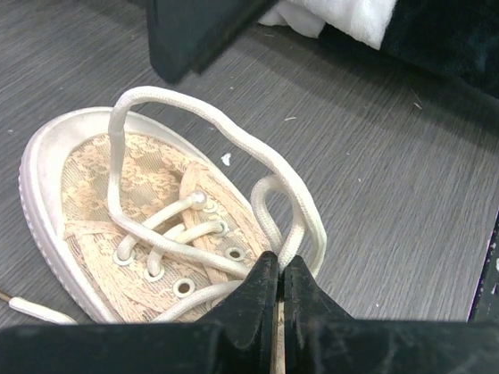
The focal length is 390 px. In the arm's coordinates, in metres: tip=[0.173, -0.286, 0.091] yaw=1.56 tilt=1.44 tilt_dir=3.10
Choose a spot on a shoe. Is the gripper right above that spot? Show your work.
Shoe: at (151, 234)
Going straight down, the gripper lands at: (280, 262)
Gap right in the picture ≈ -0.051 m
Gap up in the picture ≈ 0.015 m
Picture right, in the arm's axes = (cos(yaw), sin(yaw)) = (cos(1.56), sin(1.56)) = (0.011, 1.000)
Picture up, in the arm's axes = (-sin(yaw), cos(yaw)) = (-1.000, 0.011)
Move = gap right × picture right + gap up × picture up = -0.051 × (0.011, 1.000) + 0.015 × (-1.000, 0.011) = (-0.016, -0.051) m
Goal = tip + move = (0.173, -0.286) + (-0.016, -0.051) = (0.157, -0.337) m
Distance to move = √((-0.016)² + (-0.051)²) = 0.053 m
Lined up (within 0.02 m)? 0.053 ≥ 0.02, so no
